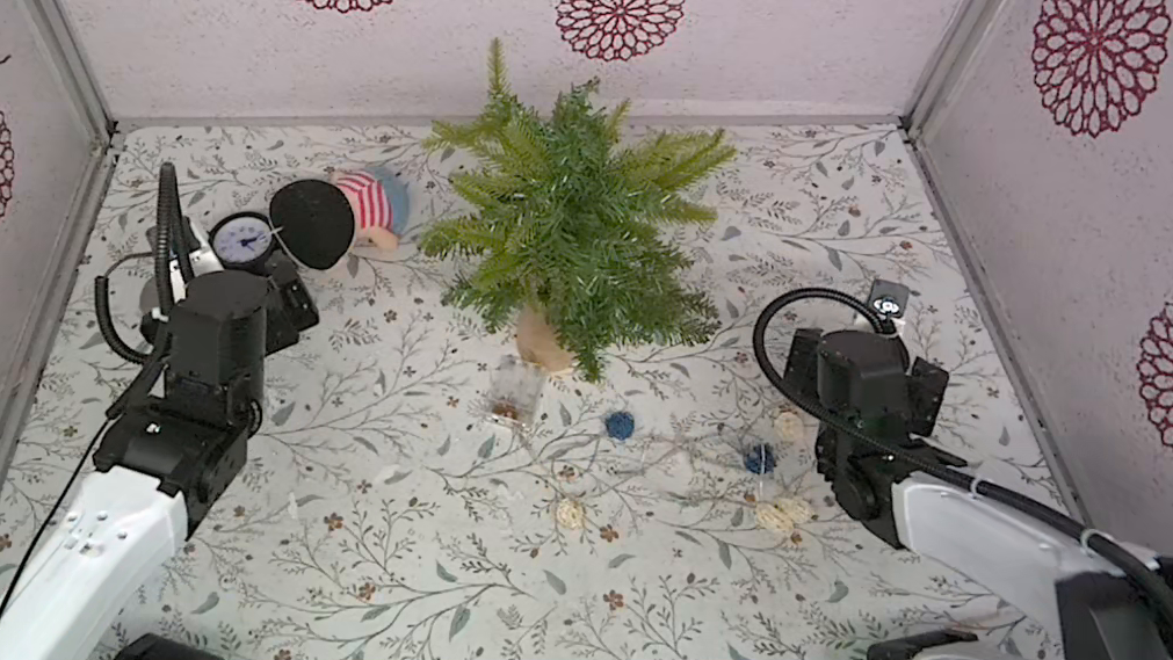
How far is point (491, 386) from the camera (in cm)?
97.4
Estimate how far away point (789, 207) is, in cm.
115.1
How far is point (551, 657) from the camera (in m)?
0.801
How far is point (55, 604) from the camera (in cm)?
47.4
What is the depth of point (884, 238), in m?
1.115
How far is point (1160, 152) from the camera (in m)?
0.862
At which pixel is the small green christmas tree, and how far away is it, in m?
(574, 222), 0.758 m
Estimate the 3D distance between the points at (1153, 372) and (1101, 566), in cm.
51.1
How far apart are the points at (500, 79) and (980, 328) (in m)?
0.672
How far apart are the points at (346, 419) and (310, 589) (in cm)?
18.0
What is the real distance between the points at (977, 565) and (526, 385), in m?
0.487
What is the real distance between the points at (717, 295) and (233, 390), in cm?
64.8
